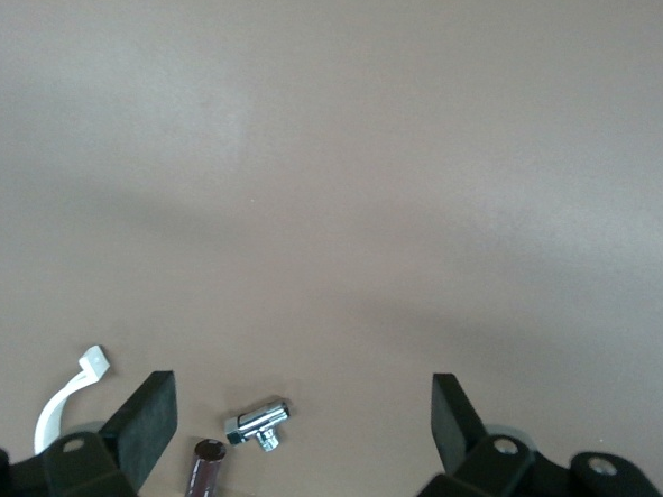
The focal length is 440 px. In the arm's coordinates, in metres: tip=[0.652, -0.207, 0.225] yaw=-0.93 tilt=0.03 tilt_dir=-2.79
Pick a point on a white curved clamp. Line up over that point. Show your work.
White curved clamp: at (94, 362)
Spot straight below the gripper: (322, 272)
Gap right in the picture ~ -0.208 m
Gap up in the picture ~ -0.077 m
Picture right, in the arm's axes = (cos(yaw), sin(yaw)) = (cos(-0.93), sin(-0.93)) = (0.598, -0.802)
Picture up, in the arm's axes = (-sin(yaw), cos(yaw)) = (0.802, 0.598)
Move = gap right * picture right + gap up * picture up = -0.208 * (0.598, -0.802) + (-0.077) * (0.802, 0.598) = (-0.186, 0.121) m
Target = tip + move = (0.652, -0.207) + (-0.186, 0.121) = (0.466, -0.086) m
Distance to move = sqrt((-0.186)**2 + 0.121**2) = 0.222 m
Lined up to begin with (within 0.02 m)? 0.222 >= 0.02, so no
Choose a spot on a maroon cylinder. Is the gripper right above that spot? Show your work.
Maroon cylinder: at (209, 454)
Spot straight below the gripper: (322, 272)
Gap right in the picture ~ -0.108 m
Gap up in the picture ~ -0.166 m
Picture right, in the arm's axes = (cos(yaw), sin(yaw)) = (cos(-0.93), sin(-0.93)) = (0.598, -0.802)
Picture up, in the arm's axes = (-sin(yaw), cos(yaw)) = (0.802, 0.598)
Move = gap right * picture right + gap up * picture up = -0.108 * (0.598, -0.802) + (-0.166) * (0.802, 0.598) = (-0.198, -0.013) m
Target = tip + move = (0.652, -0.207) + (-0.198, -0.013) = (0.454, -0.220) m
Distance to move = sqrt((-0.198)**2 + (-0.013)**2) = 0.198 m
Lined up (within 0.02 m)? 0.198 >= 0.02, so no
